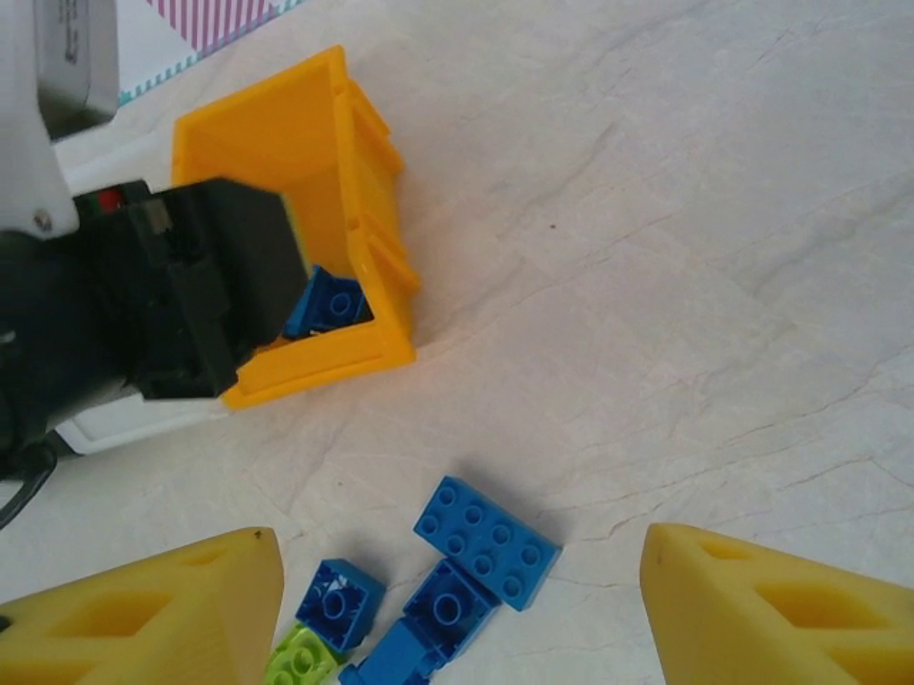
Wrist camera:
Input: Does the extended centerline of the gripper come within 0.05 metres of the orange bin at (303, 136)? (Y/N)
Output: N
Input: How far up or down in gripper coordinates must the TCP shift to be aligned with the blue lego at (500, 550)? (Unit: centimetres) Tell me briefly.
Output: You'd move 12.6 centimetres down.
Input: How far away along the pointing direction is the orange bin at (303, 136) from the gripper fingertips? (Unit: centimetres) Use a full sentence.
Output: Ignoring sideways offset, the orange bin at (303, 136) is ahead of the fingertips along the approach axis by 31.8 centimetres.
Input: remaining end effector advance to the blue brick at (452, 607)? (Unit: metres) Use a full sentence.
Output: Counting only the direction the gripper points, the blue brick at (452, 607) is ahead of the jaw tips by 0.110 metres.
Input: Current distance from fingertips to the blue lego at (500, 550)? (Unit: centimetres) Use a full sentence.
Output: The distance separating the blue lego at (500, 550) from the fingertips is 17.6 centimetres.
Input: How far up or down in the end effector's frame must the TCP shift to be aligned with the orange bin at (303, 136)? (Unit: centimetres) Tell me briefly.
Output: Shift 3.4 centimetres up.
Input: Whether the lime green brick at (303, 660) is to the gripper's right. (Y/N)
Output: N
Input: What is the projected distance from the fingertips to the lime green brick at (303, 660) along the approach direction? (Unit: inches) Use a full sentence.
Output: The approach-axis offset between the TCP and the lime green brick at (303, 660) is 4.6 inches.
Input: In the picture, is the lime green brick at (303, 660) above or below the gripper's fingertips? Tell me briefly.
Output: The lime green brick at (303, 660) appears below the gripper's fingertips in the picture.
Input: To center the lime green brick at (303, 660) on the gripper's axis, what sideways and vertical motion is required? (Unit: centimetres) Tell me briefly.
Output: You'd move 7.7 centimetres to the left and 19.9 centimetres down.
